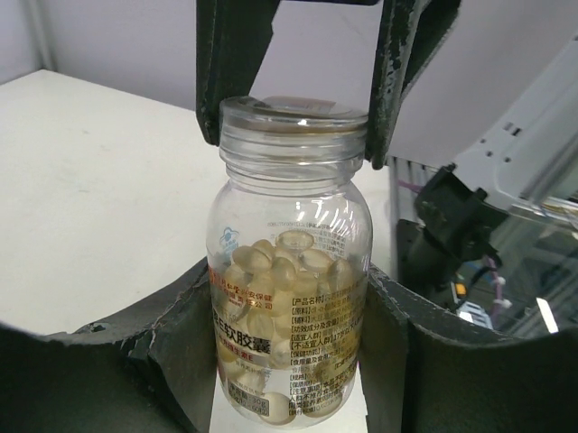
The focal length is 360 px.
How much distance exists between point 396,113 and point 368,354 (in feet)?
0.237

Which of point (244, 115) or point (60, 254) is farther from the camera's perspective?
point (60, 254)

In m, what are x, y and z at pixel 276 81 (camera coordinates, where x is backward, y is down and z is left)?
(-0.666, -0.261, 0.024)

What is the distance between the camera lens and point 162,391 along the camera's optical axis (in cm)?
7.3

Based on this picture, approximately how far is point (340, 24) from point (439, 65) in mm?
181

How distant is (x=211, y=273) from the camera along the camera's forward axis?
0.350 ft

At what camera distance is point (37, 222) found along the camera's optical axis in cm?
40.4

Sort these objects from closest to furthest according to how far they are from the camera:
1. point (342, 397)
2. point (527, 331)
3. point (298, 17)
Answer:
point (342, 397), point (527, 331), point (298, 17)

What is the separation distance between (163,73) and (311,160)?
715 millimetres

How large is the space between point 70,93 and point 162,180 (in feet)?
1.007

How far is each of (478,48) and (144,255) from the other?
0.596m

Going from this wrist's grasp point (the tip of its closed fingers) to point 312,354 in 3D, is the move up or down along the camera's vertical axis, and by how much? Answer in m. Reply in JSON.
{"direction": "down", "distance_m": 0.021}

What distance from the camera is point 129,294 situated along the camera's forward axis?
36.1cm

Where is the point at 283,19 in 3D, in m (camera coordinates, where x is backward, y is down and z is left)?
(-0.599, -0.343, 0.011)

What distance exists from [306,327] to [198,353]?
0.031 meters

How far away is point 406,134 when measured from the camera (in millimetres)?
683

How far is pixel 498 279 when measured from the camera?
0.483 m

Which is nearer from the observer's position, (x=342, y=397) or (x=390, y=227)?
(x=342, y=397)

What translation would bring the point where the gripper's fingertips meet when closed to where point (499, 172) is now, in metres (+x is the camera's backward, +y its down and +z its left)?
(-0.186, -0.063, -0.201)

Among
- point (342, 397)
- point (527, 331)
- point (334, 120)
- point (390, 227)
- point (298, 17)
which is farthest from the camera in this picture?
point (298, 17)

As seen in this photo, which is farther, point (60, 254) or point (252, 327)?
point (60, 254)

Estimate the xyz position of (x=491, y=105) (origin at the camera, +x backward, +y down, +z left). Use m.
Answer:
(-0.620, -0.204, -0.358)

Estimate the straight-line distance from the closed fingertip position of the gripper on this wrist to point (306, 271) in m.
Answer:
0.056

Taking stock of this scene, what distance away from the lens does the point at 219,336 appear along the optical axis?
0.108 meters

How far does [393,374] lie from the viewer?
0.083 m

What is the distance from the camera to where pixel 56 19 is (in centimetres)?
67.0

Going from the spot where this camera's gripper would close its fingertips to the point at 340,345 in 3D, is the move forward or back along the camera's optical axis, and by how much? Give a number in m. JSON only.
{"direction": "back", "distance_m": 0.044}
